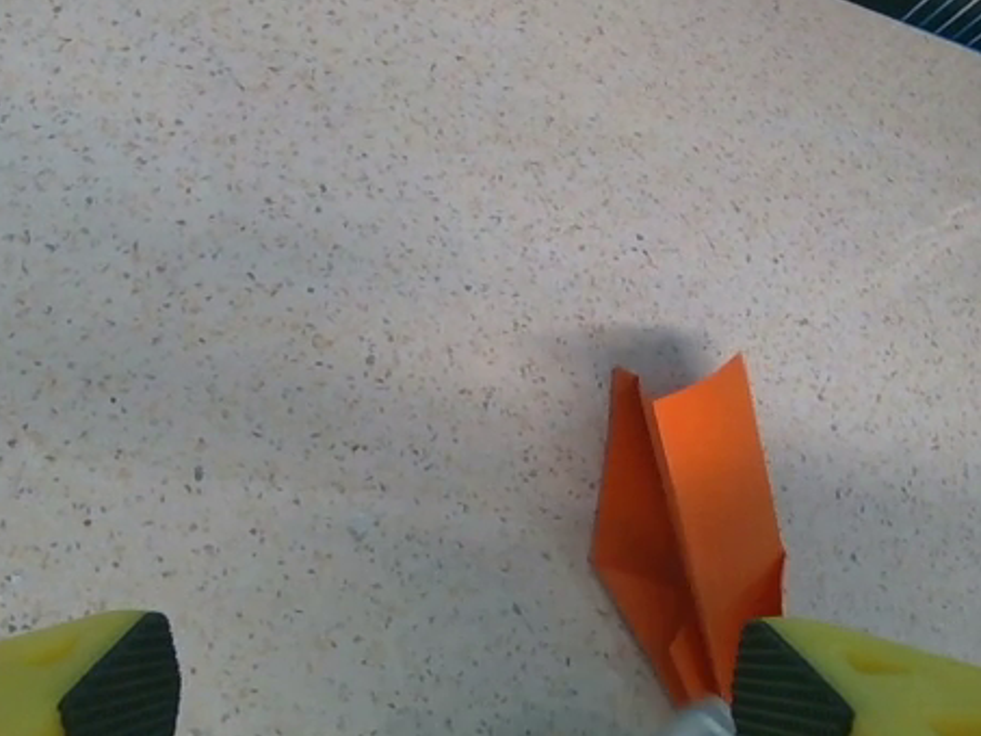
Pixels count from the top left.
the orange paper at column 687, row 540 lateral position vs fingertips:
3.7 inches right
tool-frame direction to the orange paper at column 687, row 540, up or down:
down
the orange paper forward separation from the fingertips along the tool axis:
8.0 inches
